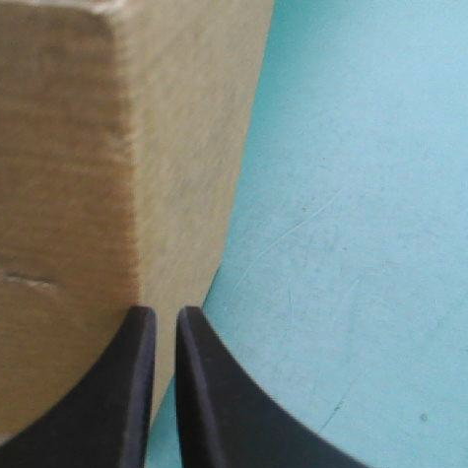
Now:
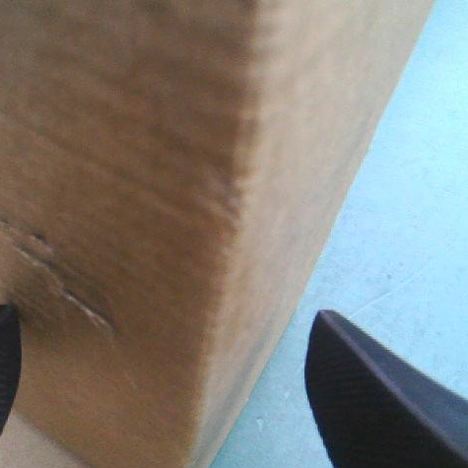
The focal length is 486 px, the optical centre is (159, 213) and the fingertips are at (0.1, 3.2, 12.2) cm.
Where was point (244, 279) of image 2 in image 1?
[147, 205]
